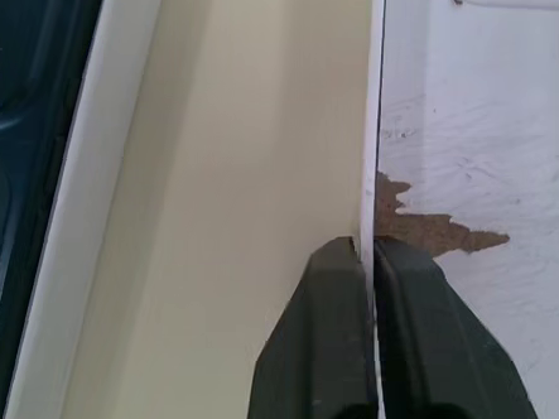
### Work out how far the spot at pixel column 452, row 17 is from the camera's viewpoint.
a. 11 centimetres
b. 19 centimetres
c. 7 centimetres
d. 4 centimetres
a.

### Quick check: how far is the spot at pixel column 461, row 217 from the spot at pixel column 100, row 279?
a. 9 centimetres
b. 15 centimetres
a.

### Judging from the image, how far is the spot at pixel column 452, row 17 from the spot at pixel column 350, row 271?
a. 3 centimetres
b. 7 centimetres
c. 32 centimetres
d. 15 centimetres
b.

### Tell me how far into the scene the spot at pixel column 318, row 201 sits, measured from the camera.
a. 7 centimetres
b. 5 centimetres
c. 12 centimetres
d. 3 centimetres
c.

